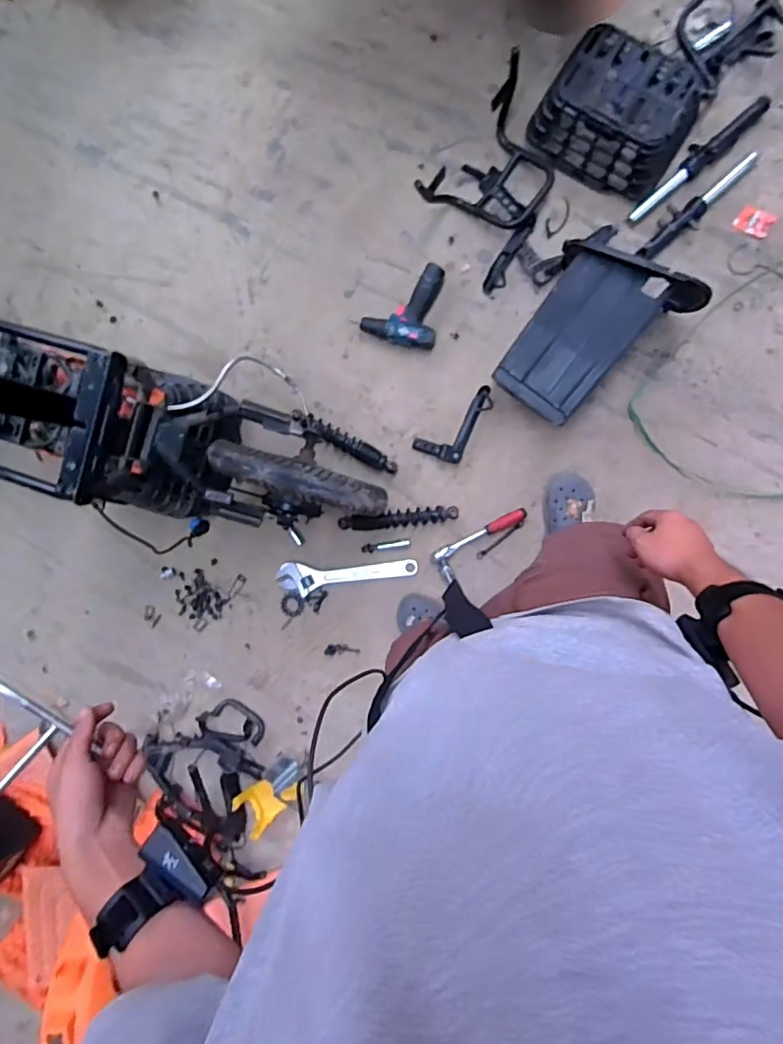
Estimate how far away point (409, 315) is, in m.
1.268
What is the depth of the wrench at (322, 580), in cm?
135.3
